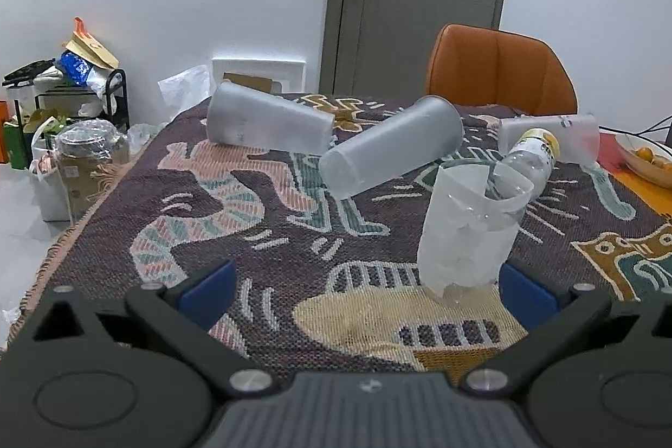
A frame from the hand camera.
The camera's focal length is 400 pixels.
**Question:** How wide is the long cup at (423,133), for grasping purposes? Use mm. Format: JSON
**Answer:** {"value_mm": 65}

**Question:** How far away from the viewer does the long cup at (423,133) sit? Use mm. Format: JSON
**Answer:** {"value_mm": 470}

